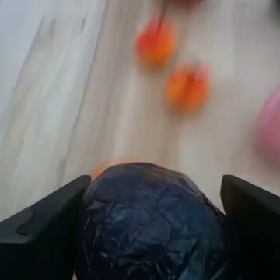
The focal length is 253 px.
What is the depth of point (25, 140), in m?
0.178
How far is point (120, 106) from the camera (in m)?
0.192
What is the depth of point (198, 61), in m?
0.213
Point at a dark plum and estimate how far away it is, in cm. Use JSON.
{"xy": [152, 225], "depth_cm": 7.4}
